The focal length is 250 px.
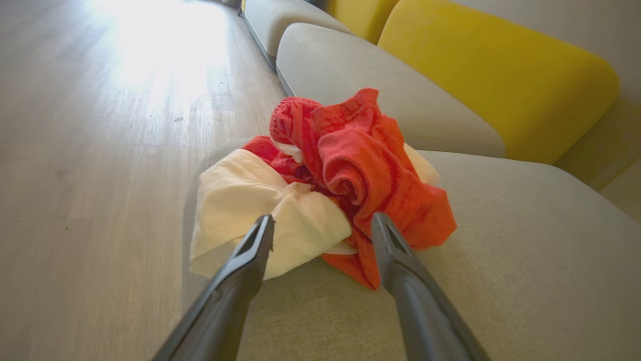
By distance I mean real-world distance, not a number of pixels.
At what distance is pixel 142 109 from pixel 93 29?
35.62 inches

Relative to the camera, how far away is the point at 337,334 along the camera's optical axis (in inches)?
7.07

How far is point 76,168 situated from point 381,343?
84.6 centimetres

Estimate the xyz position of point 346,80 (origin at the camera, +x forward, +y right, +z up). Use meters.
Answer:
(0.779, 0.084, 0.313)

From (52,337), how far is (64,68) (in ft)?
3.567

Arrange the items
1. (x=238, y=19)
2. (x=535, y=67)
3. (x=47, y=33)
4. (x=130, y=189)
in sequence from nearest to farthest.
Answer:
(x=130, y=189) < (x=535, y=67) < (x=47, y=33) < (x=238, y=19)

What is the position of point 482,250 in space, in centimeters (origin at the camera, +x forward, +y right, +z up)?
(28.3, 18.9, -8.2)

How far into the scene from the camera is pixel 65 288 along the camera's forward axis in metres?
0.442

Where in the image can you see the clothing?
[360,160]

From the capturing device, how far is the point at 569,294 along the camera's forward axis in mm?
272

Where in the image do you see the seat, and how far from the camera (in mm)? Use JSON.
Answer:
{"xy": [500, 260], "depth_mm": 280}

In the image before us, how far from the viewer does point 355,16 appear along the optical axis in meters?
1.617

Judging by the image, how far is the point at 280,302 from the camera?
0.612 ft

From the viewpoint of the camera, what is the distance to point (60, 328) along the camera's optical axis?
39.8 cm

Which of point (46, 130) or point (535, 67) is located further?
point (535, 67)

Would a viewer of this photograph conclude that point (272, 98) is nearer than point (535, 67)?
No

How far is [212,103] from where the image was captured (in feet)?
3.549

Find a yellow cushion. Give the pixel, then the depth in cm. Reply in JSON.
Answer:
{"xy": [491, 65], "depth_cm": 92.9}

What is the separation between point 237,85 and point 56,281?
1.084m

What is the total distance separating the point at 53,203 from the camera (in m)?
0.553
